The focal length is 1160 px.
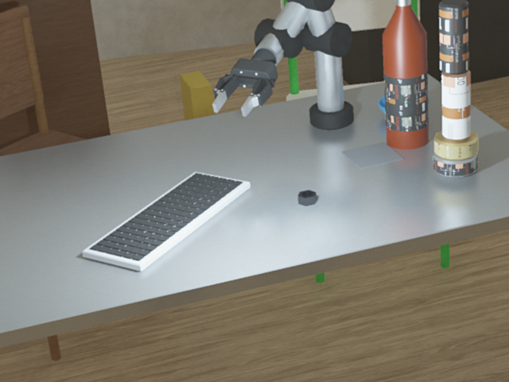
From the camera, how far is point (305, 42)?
2.460 meters

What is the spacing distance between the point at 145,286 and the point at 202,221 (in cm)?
22.9

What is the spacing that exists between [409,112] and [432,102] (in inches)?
10.80

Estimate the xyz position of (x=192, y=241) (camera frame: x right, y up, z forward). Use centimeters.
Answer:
(-11.3, -9.1, 209.2)

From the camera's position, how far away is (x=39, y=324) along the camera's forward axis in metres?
1.882

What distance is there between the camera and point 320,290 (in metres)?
3.423

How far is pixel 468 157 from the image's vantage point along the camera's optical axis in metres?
2.222

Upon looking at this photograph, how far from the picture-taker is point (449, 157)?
222.4 centimetres

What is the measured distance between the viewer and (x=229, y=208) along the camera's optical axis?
220.2 centimetres

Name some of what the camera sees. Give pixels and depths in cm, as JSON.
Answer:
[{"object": "can", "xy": [456, 147], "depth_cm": 221.0}]

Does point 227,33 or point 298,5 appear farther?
point 227,33

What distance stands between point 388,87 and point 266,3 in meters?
3.212

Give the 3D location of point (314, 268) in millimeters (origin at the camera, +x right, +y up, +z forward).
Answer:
(104, -134, 2000)

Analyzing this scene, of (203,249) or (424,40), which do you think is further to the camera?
(424,40)

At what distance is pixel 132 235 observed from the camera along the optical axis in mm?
2094

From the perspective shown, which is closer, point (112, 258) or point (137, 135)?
point (112, 258)

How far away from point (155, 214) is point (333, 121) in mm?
518

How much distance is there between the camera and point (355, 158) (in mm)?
2351
